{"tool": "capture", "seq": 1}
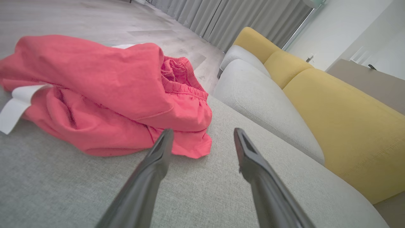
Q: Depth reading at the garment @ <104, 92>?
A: Approx. 5.9 in.
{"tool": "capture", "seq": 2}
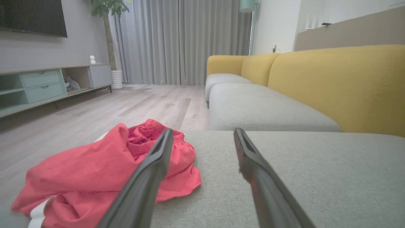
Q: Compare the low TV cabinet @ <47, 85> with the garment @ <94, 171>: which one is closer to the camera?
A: The garment.
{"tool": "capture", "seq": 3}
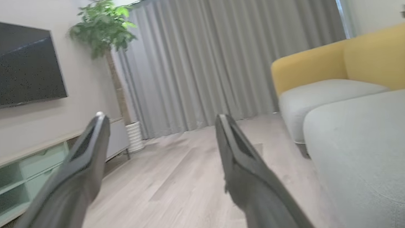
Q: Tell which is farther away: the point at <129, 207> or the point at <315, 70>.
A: The point at <315, 70>.
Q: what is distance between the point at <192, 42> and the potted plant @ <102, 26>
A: Approx. 50.5 in.
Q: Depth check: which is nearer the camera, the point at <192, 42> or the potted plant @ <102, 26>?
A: The potted plant @ <102, 26>.
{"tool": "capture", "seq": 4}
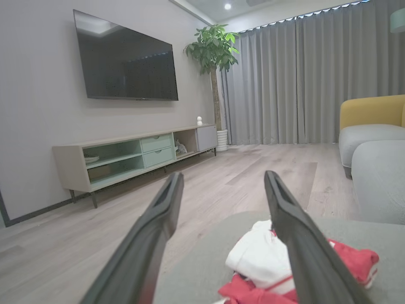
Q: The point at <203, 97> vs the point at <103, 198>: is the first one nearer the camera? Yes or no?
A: No.
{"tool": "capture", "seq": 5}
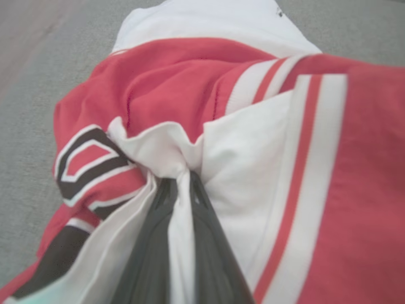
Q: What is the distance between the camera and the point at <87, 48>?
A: Approx. 30.1 in.
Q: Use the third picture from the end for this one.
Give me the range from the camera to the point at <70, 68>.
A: Approx. 112.1 in.
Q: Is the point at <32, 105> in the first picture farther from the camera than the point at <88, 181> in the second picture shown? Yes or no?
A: No.
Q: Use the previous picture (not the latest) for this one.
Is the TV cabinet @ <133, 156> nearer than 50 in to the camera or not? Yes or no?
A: No.
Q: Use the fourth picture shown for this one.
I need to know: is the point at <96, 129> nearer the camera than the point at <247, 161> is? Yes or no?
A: Yes.
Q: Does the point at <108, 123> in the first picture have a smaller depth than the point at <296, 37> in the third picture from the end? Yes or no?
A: Yes.
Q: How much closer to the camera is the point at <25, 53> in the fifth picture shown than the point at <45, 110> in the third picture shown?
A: 63.6 in.
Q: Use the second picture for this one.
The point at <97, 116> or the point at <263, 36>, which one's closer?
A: The point at <97, 116>.
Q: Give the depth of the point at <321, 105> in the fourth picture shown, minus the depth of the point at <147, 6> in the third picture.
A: -23.3 in.
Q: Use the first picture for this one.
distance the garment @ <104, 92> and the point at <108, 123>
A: Approx. 1.2 in.
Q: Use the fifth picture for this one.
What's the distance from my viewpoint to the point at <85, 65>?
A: Approx. 28.9 in.
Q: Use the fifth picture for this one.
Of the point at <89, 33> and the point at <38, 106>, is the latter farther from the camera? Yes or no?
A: No.
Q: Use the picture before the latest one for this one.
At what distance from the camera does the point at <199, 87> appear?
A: Approx. 134.6 in.
